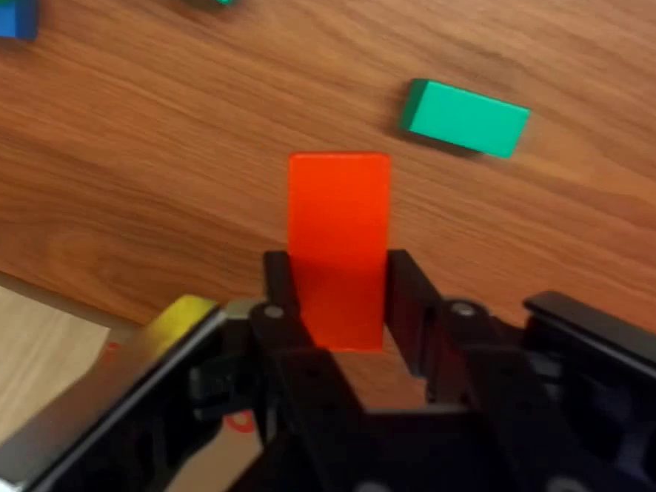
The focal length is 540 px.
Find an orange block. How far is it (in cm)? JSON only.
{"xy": [338, 218], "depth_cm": 15.9}
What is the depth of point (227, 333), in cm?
12.6
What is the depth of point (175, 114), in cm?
33.6
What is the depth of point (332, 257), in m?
0.160
